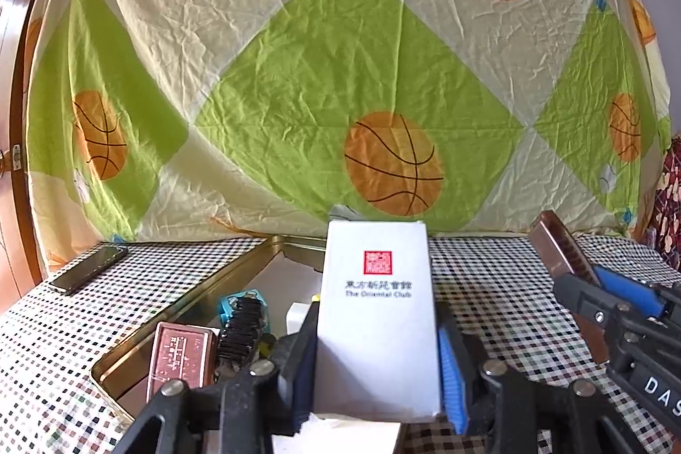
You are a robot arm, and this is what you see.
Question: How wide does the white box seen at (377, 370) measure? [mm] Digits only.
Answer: 39

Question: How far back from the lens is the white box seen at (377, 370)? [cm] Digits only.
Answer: 8.9

